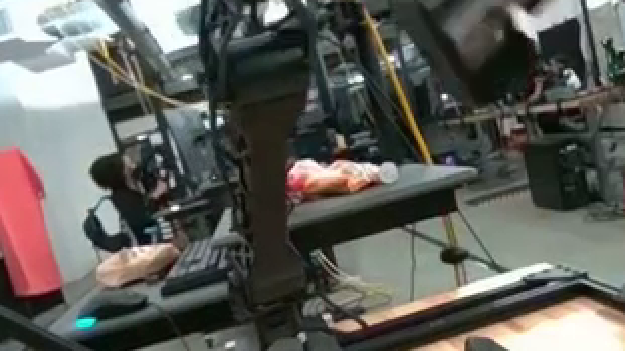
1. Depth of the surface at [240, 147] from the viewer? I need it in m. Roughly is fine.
The surface at [240, 147] is at a depth of 0.59 metres.
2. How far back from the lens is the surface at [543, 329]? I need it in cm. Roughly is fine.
The camera sees the surface at [543, 329] at a depth of 68 centimetres.
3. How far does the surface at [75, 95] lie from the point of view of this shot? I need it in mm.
From where the picture was taken, the surface at [75, 95] is about 5184 millimetres away.
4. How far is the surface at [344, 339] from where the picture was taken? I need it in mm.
Looking through the camera, the surface at [344, 339] is about 750 millimetres away.
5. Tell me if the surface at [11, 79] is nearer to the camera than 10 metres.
yes
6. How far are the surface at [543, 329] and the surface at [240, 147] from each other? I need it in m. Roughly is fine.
The estimated distance from the surface at [240, 147] to the surface at [543, 329] is 0.38 metres.
